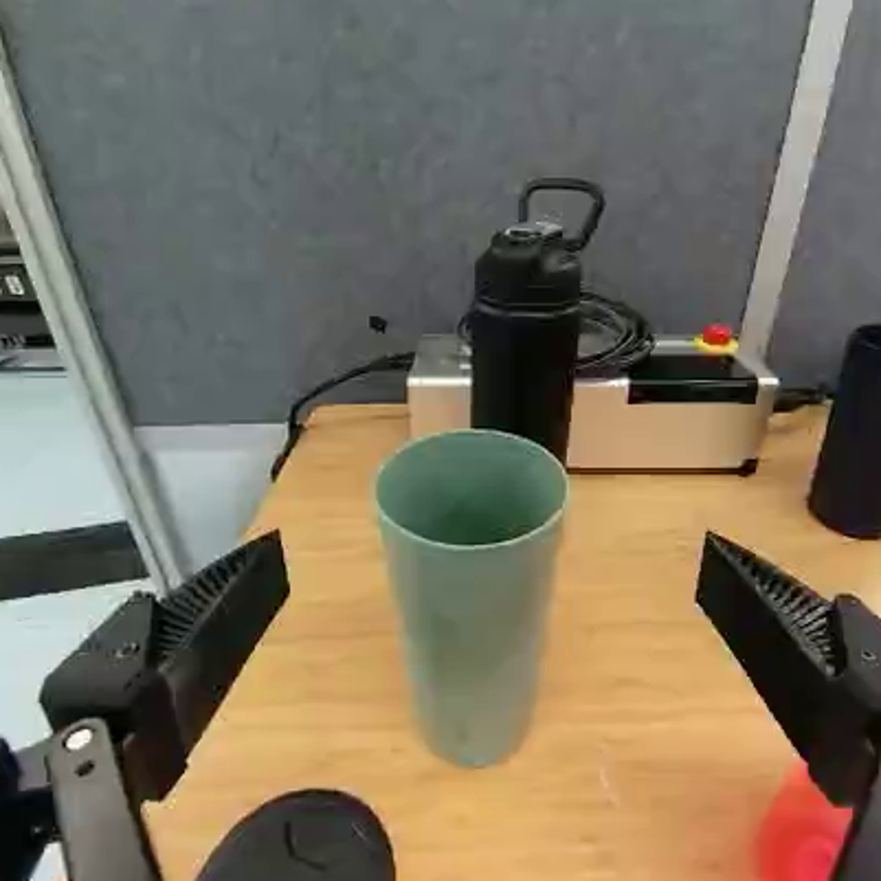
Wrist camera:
Is it the metal box at (686, 418) or the black bottle at (526, 352) that's farther from the camera? Answer: the metal box
Looking at the picture, what's the actual width of the green cup at (475, 633)? Answer: around 71 millimeters
Which is the closer of the two, the wooden table at (629, 690) or the green cup at (475, 633)? Answer: the green cup
Tell me the distance between the green cup at (475, 633) and the wooden table at (629, 690). Answer: around 155 millimeters
